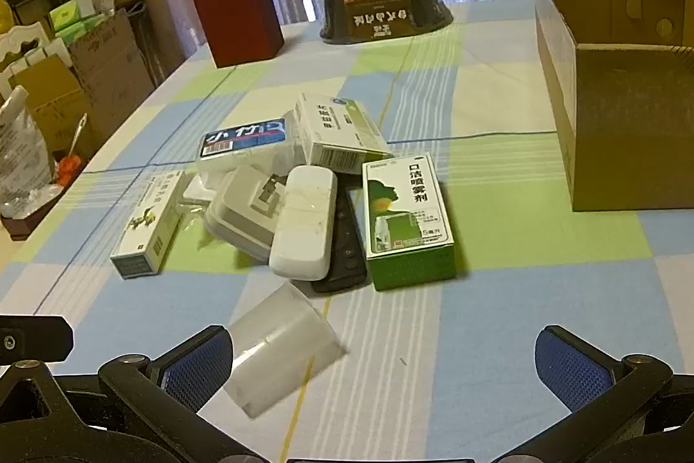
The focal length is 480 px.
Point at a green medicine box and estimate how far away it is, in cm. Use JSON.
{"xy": [407, 220], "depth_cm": 31.8}
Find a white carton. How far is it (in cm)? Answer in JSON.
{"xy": [141, 250], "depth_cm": 35.5}
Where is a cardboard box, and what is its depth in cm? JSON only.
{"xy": [688, 96], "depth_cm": 25.6}
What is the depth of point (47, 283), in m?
0.387
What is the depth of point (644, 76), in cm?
25.6
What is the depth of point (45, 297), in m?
0.370
